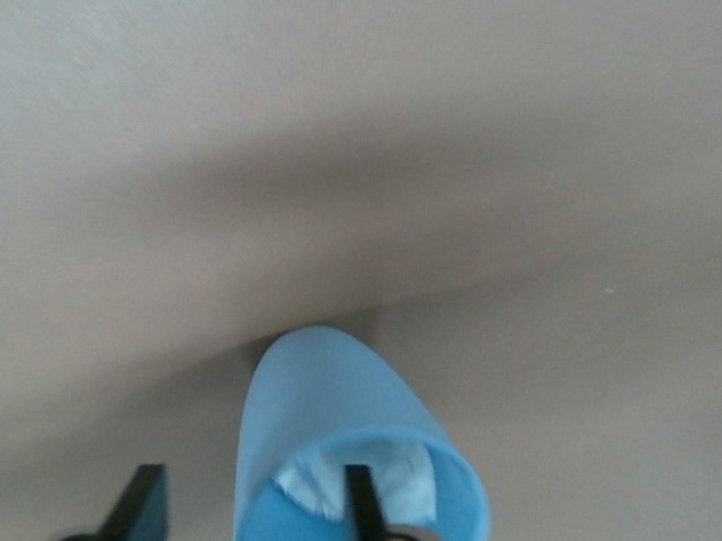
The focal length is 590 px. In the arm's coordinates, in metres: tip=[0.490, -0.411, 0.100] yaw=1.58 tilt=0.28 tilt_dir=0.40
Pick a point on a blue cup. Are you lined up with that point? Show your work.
Blue cup: pixel (323, 395)
Where the gripper would land: (251, 483)
Gap right in the image ≈ 0.025 m
Gap up in the image ≈ 0.013 m
Image right, in the arm's axes = (cos(yaw), sin(yaw)) = (cos(1.58), sin(1.58)) = (-0.009, 1.000)
Image up, in the arm's axes = (-sin(yaw), cos(yaw)) = (-1.000, -0.009)
Move = gap right × image right + gap up × image up = 0.025 × (-0.009, 1.000) + 0.013 × (-1.000, -0.009) = (-0.013, 0.025) m
Goal = tip + move = (0.490, -0.411) + (-0.013, 0.025) = (0.477, -0.386) m
Length of the move = √((-0.013)² + 0.025²) = 0.028 m
Lined up (within 0.02 m)? 0.028 ≥ 0.02, so no
